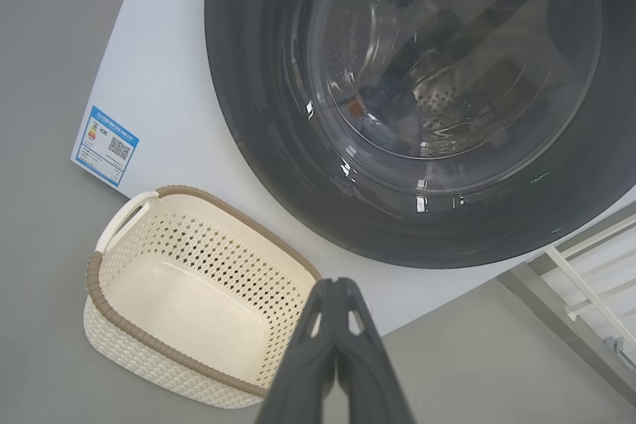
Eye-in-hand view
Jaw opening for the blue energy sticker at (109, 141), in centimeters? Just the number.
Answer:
6.8
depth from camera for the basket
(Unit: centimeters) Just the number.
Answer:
56.3
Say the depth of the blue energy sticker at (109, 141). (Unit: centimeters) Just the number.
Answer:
47.2
